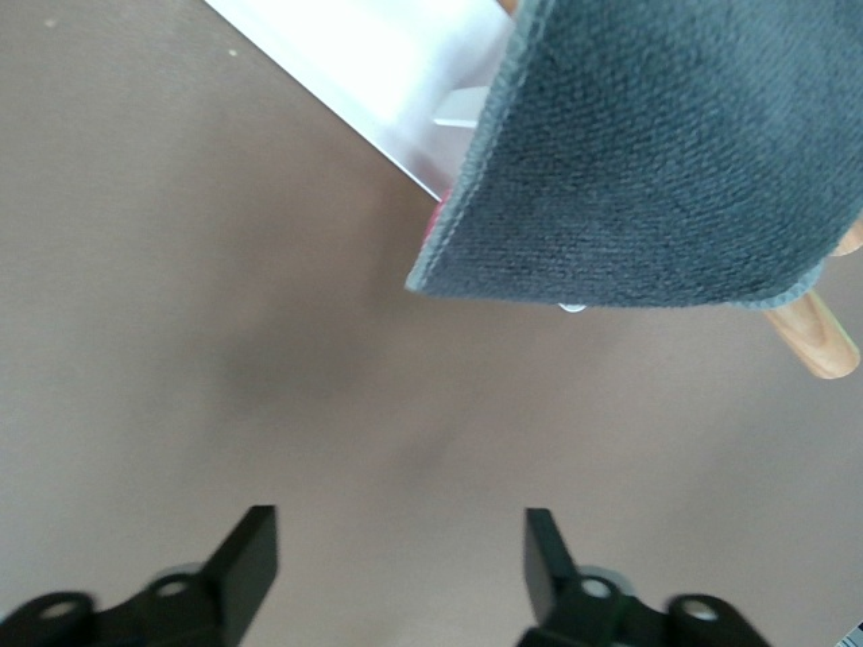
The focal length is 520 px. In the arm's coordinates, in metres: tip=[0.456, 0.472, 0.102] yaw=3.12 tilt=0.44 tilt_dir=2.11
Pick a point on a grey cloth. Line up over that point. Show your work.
Grey cloth: at (666, 147)
Where the gripper would land: (361, 367)
Error right in the image ≈ 0.055 m
Error up in the image ≈ 0.114 m
Image right, in the arm's axes = (cos(yaw), sin(yaw)) = (cos(3.12), sin(3.12)) = (-1.000, 0.022)
Image up, in the arm's axes = (-sin(yaw), cos(yaw)) = (-0.022, -1.000)
Move = error right × image right + error up × image up = 0.055 × (-1.000, 0.022) + 0.114 × (-0.022, -1.000) = (-0.058, -0.113) m
Target = tip + move = (0.456, 0.472) + (-0.058, -0.113) = (0.398, 0.359) m
Length of the move = √((-0.058)² + (-0.113)²) = 0.127 m
Lined up already (within 0.02 m)? 0.127 ≥ 0.02, so no
